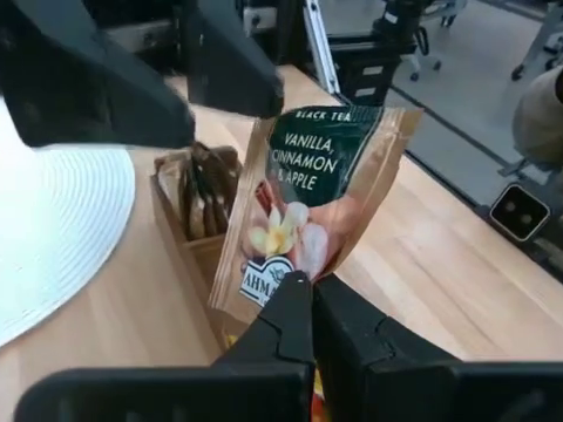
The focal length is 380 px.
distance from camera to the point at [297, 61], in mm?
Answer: 639 millimetres.
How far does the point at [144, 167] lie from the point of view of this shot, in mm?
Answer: 392 millimetres.
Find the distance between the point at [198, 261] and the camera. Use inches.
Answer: 9.8 inches.
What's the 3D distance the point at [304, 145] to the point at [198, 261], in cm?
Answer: 15.4 centimetres.
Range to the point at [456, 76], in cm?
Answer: 279.7 centimetres.
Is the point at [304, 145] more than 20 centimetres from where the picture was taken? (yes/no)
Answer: No.
